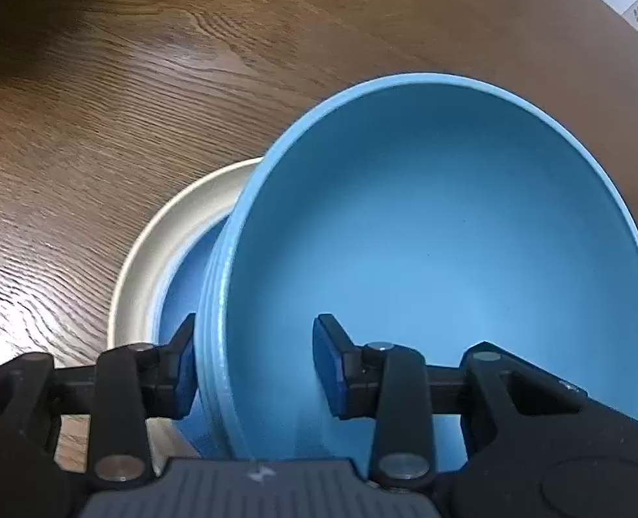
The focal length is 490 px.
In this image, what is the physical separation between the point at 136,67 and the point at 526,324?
254 mm

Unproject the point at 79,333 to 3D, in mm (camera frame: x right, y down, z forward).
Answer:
(-115, 39, 215)

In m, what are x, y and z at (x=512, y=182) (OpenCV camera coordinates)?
(0.069, -0.025, 0.162)

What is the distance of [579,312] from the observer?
0.521ft

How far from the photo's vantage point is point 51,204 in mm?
227

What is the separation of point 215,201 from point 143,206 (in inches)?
1.62

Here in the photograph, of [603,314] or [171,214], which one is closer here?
[603,314]

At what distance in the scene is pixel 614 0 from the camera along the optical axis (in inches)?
52.61

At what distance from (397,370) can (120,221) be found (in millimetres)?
191

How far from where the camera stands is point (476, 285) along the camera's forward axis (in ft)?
0.58

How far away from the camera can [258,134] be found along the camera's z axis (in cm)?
28.2

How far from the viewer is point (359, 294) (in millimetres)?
169

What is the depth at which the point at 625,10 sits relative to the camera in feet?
4.18

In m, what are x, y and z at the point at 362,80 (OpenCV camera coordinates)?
(0.032, -0.124, 0.324)

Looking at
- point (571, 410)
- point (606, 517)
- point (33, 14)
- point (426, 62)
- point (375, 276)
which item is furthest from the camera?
point (426, 62)

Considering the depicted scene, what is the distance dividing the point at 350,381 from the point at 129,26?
0.908 feet

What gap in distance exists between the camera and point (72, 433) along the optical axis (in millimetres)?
199

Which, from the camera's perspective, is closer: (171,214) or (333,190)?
(333,190)

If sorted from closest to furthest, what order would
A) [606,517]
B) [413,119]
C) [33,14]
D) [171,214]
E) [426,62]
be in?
[606,517]
[413,119]
[171,214]
[33,14]
[426,62]

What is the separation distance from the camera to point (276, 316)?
0.486ft

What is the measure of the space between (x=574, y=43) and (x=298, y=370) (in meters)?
0.51

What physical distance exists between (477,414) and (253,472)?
4.5 cm

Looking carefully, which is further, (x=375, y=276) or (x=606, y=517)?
(x=375, y=276)
